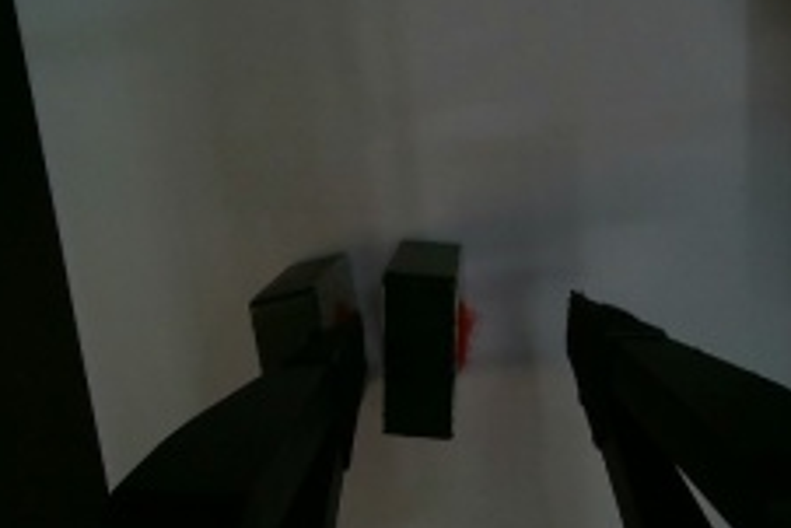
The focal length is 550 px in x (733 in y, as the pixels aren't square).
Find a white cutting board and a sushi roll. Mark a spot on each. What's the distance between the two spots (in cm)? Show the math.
White cutting board: pixel (516, 64), depth ≈ 17.2 cm
Sushi roll: pixel (418, 337), depth ≈ 15.4 cm
Gap in the image plane ≈ 6.9 cm
Depth gap = 17.2 − 15.4 = 1.8 cm
Distance = √(gap in the image plane² + depth gap²) = √(6.9² + 1.8²) = 7.1 cm
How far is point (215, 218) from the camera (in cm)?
19.0
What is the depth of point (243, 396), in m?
0.099
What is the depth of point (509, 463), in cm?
19.7
